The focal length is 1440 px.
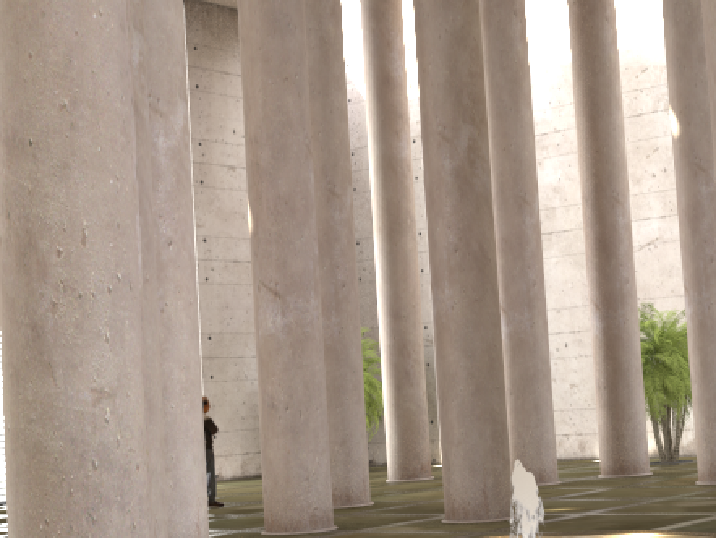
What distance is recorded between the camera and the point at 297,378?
16657 mm

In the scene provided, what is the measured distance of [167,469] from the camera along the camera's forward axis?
14.1 m

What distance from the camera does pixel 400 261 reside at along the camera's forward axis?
26.3 metres

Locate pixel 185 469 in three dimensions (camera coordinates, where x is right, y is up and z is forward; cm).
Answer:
(-168, -196, 1420)

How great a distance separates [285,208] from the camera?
16.8 meters

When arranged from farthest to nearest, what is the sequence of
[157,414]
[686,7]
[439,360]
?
[686,7]
[439,360]
[157,414]

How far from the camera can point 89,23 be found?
823 cm

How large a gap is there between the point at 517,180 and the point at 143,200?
1150cm

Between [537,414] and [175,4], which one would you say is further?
[537,414]

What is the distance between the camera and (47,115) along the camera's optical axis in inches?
319

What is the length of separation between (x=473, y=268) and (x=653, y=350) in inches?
395

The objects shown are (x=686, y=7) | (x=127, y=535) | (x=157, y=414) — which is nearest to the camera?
(x=127, y=535)

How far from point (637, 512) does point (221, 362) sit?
649 inches

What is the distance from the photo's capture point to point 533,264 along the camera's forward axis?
73.6ft

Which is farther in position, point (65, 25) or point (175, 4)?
point (175, 4)

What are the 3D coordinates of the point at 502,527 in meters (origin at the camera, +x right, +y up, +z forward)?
(1.57, -2.79, 15.43)

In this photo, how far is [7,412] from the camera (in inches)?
320

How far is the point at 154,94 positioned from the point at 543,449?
33.3ft

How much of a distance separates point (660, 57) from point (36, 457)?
882 inches

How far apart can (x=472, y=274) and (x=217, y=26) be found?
17.3 meters

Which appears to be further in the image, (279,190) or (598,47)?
(598,47)

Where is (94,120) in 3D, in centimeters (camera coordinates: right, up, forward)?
(-147, 83, 818)

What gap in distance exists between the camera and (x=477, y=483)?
16293mm
